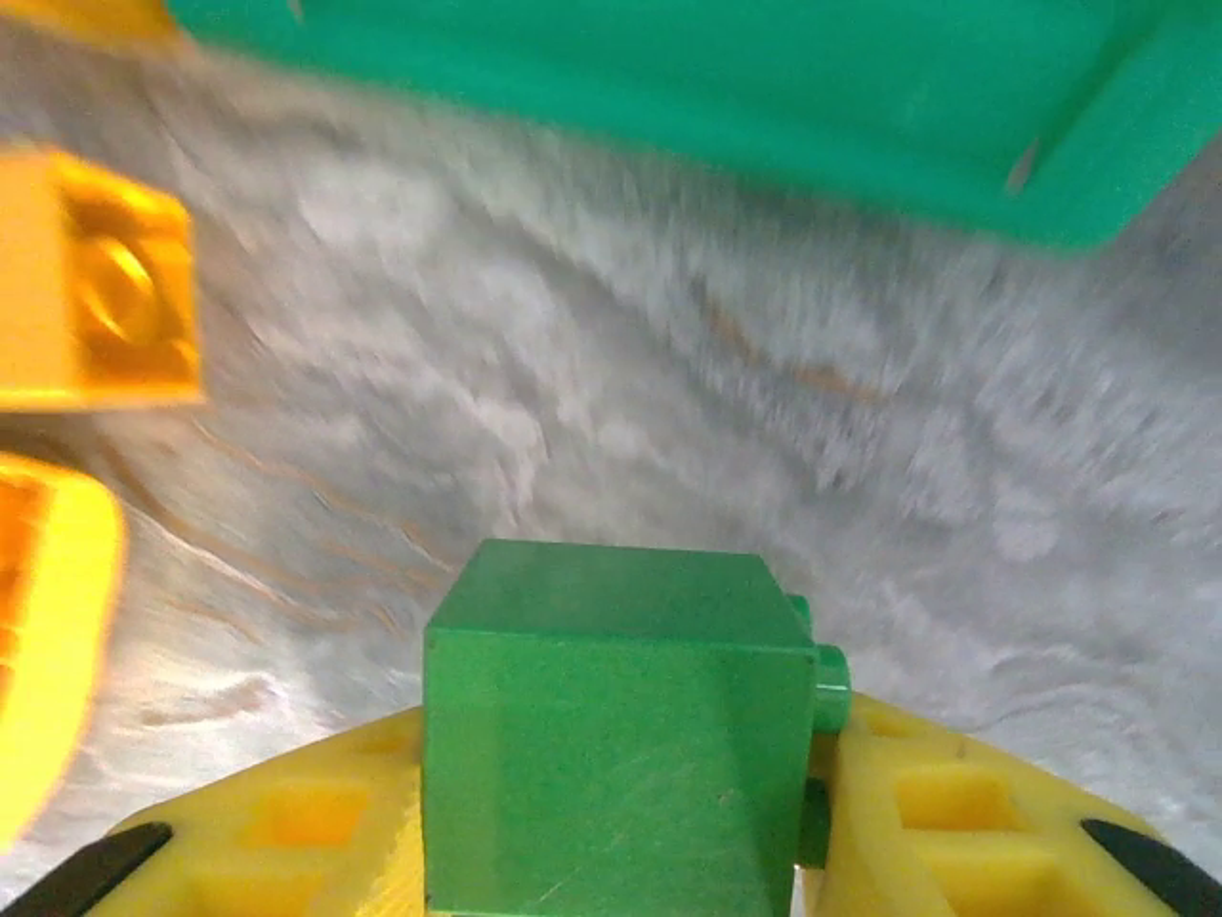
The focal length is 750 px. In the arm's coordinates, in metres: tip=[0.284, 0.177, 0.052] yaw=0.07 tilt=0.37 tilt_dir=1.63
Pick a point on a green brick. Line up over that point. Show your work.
Green brick: at (608, 717)
Spot straight below the gripper: (622, 741)
Gap right in the picture ~ -0.001 m
Gap up in the picture ~ 0.012 m
Picture right, in the arm's axes = (cos(yaw), sin(yaw)) = (cos(0.07), sin(0.07)) = (0.998, 0.070)
Picture up, in the arm's axes = (-sin(yaw), cos(yaw)) = (-0.070, 0.998)
Move = gap right * picture right + gap up * picture up = -0.001 * (0.998, 0.070) + 0.012 * (-0.070, 0.998) = (-0.002, 0.012) m
New position = tip + move = (0.284, 0.177) + (-0.002, 0.012) = (0.282, 0.189) m
Distance to move = sqrt((-0.002)**2 + 0.012**2) = 0.012 m
Already lined up (within 0.02 m)? 0.012 < 0.02, so yes
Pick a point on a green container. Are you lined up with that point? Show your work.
Green container: at (764, 98)
Spot straight below the gripper: (622, 741)
Gap right in the picture ~ 0.018 m
Gap up in the picture ~ 0.078 m
Picture right, in the arm's axes = (cos(yaw), sin(yaw)) = (cos(0.07), sin(0.07)) = (0.998, 0.070)
Picture up, in the arm's axes = (-sin(yaw), cos(yaw)) = (-0.070, 0.998)
Move = gap right * picture right + gap up * picture up = 0.018 * (0.998, 0.070) + 0.078 * (-0.070, 0.998) = (0.013, 0.079) m
New position = tip + move = (0.284, 0.177) + (0.013, 0.079) = (0.297, 0.256) m
Distance to move = sqrt(0.013**2 + 0.079**2) = 0.080 m
Lined up (within 0.02 m)? 0.080 >= 0.02, so no
